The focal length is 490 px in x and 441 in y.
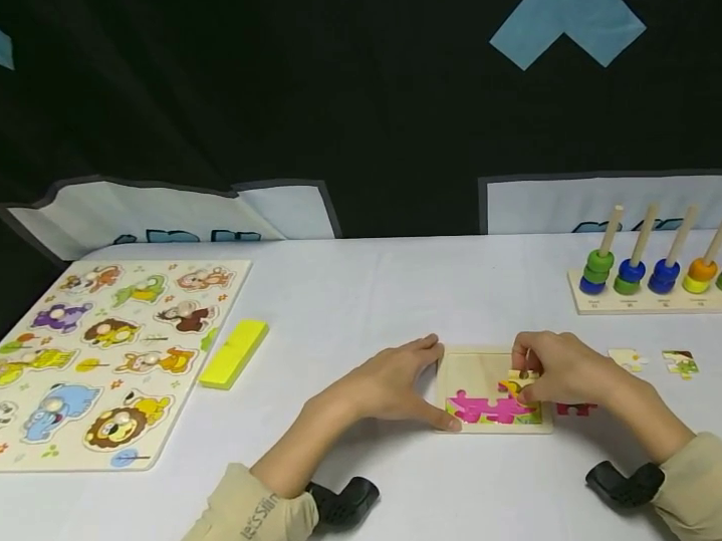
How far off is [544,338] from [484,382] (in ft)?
0.310

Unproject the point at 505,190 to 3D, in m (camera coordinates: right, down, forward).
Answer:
(0.180, -0.113, 0.599)

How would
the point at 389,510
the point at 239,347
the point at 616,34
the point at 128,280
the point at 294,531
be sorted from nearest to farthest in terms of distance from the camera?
the point at 294,531 < the point at 389,510 < the point at 616,34 < the point at 239,347 < the point at 128,280

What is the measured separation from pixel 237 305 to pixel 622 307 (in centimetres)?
44.6

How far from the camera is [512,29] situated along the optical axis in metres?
0.450

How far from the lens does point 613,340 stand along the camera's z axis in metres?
0.480

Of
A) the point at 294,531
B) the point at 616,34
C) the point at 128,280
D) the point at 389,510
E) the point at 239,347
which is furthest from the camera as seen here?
the point at 128,280

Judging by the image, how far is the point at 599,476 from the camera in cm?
35.5

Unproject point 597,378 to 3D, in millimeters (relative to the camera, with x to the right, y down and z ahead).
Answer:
(180, 93, 345)

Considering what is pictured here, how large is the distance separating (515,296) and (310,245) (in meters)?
0.291

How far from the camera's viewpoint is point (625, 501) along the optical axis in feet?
1.092

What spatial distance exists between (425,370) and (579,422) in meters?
0.159

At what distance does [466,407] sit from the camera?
447mm

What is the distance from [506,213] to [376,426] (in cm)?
34.8

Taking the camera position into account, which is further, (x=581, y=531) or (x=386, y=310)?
(x=386, y=310)

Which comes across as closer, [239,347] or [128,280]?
[239,347]

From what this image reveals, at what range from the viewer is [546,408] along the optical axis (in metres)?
0.428

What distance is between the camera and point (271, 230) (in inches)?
27.05

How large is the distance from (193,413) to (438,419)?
232 mm

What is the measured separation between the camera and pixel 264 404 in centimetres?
49.1

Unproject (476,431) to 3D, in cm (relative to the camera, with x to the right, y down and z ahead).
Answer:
(10.3, 16.3, 42.5)

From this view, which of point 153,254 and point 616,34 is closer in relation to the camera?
point 616,34

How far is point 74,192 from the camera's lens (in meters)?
0.666
